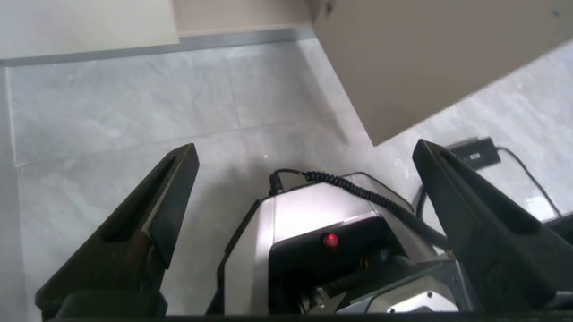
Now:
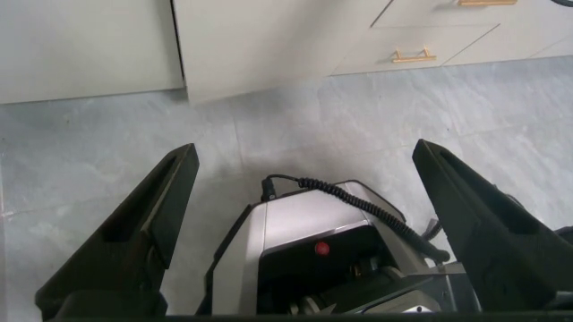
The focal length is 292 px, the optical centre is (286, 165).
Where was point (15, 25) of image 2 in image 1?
out of view
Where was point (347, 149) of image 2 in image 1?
[341, 106]
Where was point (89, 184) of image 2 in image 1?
[94, 139]
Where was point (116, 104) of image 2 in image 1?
[117, 65]
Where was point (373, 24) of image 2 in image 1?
out of view
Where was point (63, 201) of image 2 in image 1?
[70, 154]
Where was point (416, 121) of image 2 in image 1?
hidden
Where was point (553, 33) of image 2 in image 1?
out of view
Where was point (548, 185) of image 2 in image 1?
[545, 140]
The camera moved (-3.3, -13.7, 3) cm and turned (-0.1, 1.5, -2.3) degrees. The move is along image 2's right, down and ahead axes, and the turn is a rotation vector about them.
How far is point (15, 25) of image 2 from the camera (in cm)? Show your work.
Same point in image 1: out of view, so can't triangulate
Depth ≈ 40.3 cm
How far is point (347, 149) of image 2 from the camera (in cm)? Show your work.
Same point in image 1: (341, 106)
Lens distortion: small
With the camera's turn undone = (341, 106) rotated by (0.1, -1.5, 2.3) degrees = (335, 108)
Disparity in y = 108 - 149 = -41 px
Pixels from centre = 108 - 165 = -57 px
Depth = (focal length · move down - pixels from centre · move ahead) / disparity = (292 · (-13.7) - (-57) · 3) / (-41) = (-4000.4 - (-171)) / (-41) = -3829.4 / (-41) = 93.4 cm
